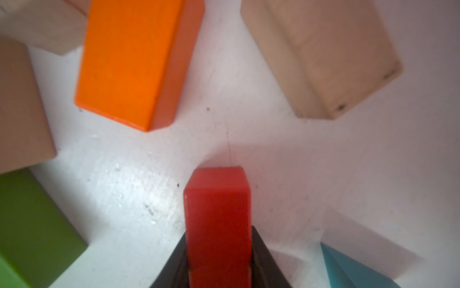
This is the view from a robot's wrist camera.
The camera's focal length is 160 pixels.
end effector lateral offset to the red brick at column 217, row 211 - left 0.1 inches
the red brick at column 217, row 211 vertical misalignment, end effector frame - up 1.4 inches
